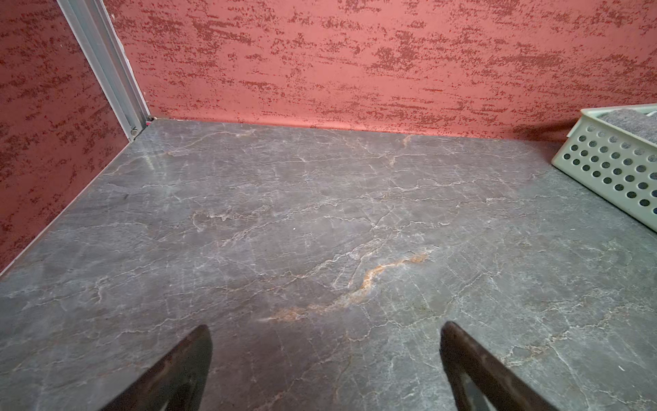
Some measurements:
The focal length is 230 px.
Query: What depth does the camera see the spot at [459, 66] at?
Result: ~37.9 cm
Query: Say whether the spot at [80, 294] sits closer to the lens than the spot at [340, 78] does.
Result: yes
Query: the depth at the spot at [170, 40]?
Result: ~34.2 cm
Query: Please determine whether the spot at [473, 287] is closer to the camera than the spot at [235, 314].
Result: no
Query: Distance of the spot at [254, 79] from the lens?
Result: ~38.2 cm
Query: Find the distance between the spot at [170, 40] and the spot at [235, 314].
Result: ~38.3 cm
